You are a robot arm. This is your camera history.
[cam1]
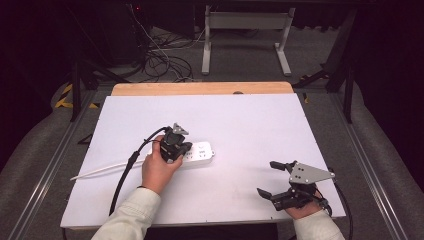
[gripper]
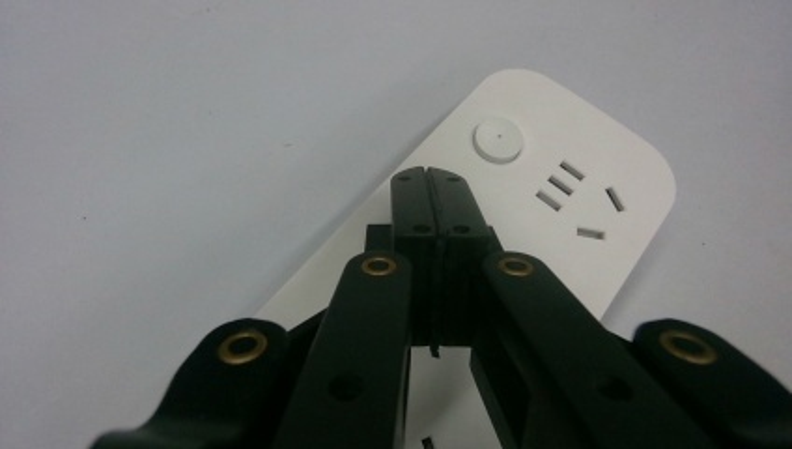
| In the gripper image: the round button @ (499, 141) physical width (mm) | 15 |
